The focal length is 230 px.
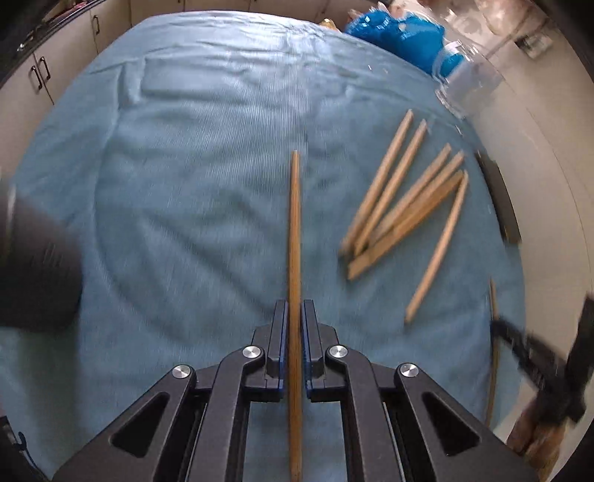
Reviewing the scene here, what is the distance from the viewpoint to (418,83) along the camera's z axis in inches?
11.71

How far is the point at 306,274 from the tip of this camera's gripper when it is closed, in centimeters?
2.1

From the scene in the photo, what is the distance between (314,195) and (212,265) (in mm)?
81

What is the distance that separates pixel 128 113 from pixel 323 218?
0.615 feet

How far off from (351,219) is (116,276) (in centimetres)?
15.8

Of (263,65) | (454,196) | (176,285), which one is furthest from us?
(454,196)

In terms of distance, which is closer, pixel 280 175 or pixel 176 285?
pixel 176 285

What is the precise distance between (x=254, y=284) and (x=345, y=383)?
0.076 m

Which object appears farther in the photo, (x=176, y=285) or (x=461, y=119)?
(x=461, y=119)

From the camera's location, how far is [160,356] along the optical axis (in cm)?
9.8

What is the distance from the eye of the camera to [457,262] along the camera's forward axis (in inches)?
7.19

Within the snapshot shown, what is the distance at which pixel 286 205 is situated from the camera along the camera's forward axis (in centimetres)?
14.5

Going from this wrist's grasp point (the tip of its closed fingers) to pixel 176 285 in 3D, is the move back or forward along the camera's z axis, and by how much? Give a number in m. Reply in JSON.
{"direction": "back", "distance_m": 0.018}

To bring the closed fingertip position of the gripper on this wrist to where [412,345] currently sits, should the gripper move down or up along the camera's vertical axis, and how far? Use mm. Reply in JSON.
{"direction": "down", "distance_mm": 38}

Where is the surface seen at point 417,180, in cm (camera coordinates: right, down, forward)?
(12.1, -6.7, 19.5)

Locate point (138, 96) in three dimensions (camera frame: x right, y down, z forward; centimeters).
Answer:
(-14.2, -13.7, 13.5)

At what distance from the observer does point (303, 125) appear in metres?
0.170

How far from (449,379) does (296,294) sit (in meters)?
0.166

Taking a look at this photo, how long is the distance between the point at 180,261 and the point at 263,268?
0.157 ft

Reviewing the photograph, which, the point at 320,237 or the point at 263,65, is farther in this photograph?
the point at 263,65

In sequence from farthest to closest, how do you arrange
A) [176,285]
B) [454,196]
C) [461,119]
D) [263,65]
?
[461,119] > [454,196] > [263,65] > [176,285]

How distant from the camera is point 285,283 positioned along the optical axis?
131mm

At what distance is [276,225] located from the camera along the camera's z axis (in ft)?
0.455

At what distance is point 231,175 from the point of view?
0.140 metres

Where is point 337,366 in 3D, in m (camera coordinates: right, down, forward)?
(0.015, 0.042, 0.072)

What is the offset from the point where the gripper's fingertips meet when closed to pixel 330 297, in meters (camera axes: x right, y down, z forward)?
(0.022, -0.005, 0.005)

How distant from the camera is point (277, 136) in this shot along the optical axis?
15.9cm
